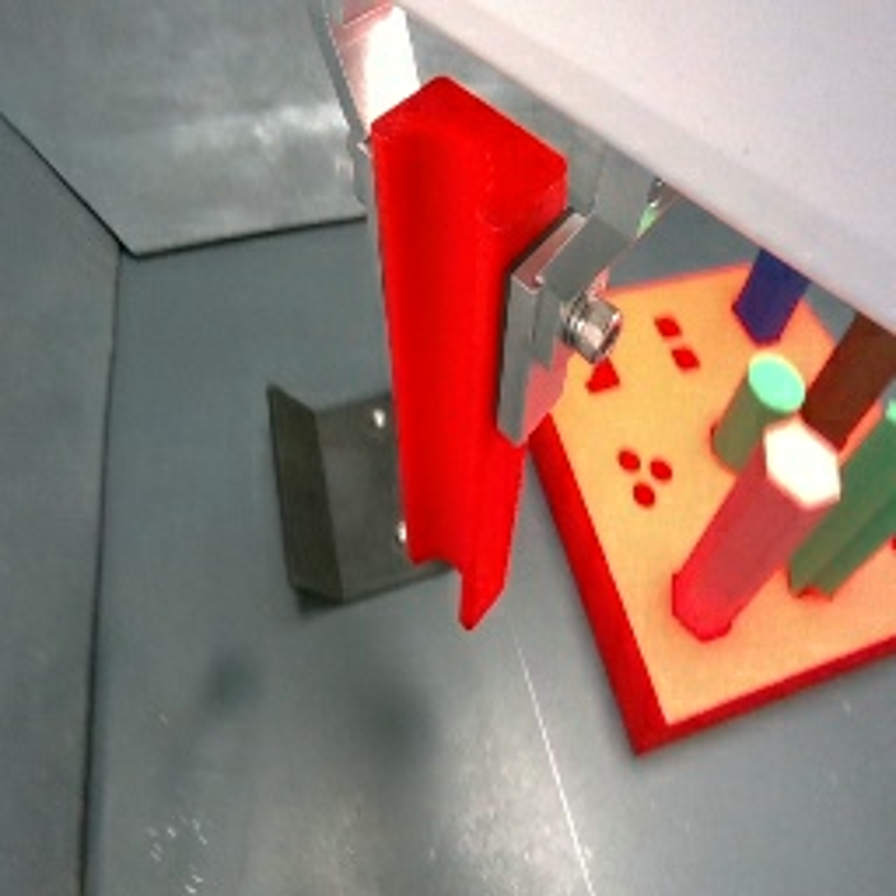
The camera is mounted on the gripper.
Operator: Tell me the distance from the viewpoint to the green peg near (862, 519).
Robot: 26.1 cm
